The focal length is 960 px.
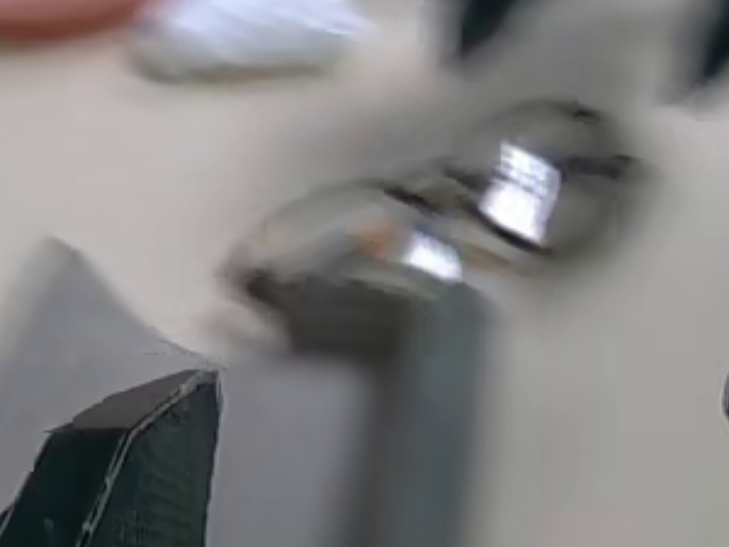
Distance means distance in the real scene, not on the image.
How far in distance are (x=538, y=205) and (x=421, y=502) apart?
0.113m

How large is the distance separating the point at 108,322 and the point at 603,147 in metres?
0.164

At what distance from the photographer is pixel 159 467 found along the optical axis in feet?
0.272

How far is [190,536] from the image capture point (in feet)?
0.302

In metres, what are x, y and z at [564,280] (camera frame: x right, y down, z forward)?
(0.056, 0.002, 0.265)

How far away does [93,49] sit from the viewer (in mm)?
425

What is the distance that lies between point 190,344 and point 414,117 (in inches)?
4.87

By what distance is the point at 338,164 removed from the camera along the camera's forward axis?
0.325 meters

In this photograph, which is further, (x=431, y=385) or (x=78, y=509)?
(x=431, y=385)

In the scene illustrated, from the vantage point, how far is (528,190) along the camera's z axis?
0.976 ft

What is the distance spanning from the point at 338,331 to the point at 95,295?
82mm

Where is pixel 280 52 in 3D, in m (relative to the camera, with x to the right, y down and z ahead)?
(-0.032, -0.084, 0.370)

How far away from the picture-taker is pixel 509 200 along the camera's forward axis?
0.295 m

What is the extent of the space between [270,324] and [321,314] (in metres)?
0.019

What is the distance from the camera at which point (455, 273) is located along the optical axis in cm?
27.1

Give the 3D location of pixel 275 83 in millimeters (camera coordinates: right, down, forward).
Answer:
(-34, -73, 376)

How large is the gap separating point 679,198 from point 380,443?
0.401ft

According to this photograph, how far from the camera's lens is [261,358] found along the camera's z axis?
259mm

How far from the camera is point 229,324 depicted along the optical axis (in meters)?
0.271
